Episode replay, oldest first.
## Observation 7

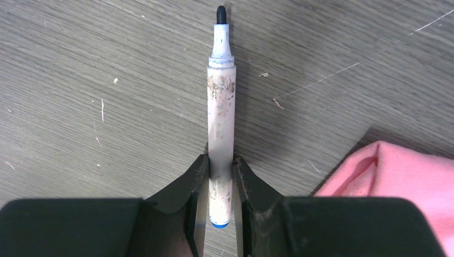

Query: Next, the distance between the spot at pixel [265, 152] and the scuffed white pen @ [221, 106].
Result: Somewhere around 45 mm.
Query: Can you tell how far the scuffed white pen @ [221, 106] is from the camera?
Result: About 120 mm.
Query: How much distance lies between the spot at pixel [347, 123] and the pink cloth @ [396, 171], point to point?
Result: approx 35 mm
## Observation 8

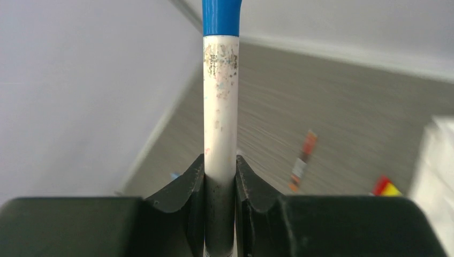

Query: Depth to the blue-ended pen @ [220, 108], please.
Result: Close to 97 mm.
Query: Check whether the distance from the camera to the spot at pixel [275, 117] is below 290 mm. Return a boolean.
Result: False
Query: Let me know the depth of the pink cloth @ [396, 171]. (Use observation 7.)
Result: It's roughly 120 mm from the lens.
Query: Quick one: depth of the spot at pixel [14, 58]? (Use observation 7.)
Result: Its depth is about 141 mm.
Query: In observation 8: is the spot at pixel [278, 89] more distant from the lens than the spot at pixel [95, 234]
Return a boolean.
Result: True
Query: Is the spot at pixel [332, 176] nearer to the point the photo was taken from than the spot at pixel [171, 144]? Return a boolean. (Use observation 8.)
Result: True
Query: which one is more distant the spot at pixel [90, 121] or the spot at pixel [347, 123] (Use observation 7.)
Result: The spot at pixel [90, 121] is farther.
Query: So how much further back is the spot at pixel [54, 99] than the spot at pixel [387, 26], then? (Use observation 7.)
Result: Estimated 48 mm.
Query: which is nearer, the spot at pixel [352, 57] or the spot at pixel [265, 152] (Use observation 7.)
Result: The spot at pixel [352, 57], by the look of it.
